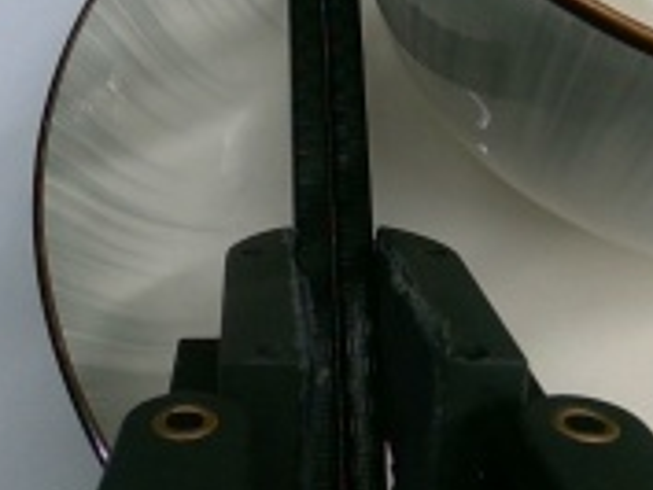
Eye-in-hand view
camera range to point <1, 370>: 0.133 m
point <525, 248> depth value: 0.140 m
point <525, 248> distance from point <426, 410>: 0.072 m
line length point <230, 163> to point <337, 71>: 0.047 m
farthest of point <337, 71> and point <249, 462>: point <337, 71>
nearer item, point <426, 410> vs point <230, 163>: point <426, 410>
